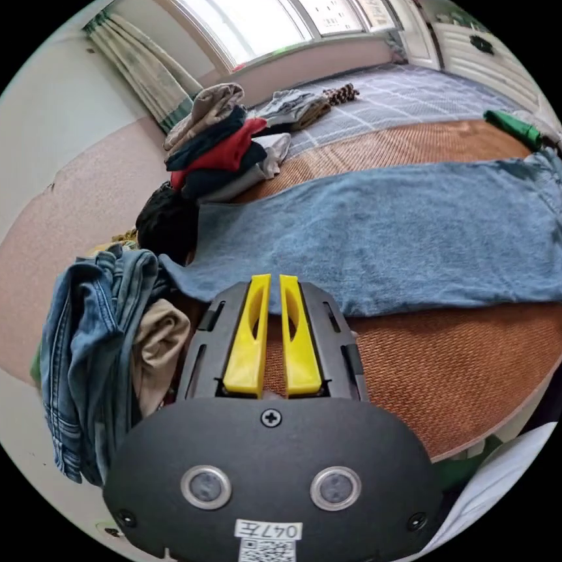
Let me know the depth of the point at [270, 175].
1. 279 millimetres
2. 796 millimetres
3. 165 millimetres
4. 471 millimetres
2
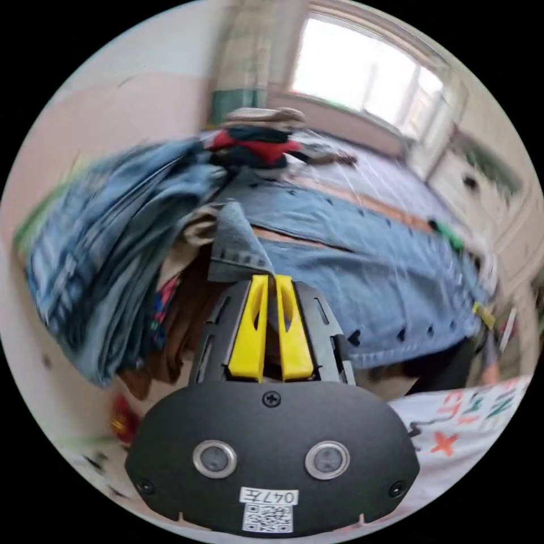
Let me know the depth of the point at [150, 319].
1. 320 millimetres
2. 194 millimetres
1
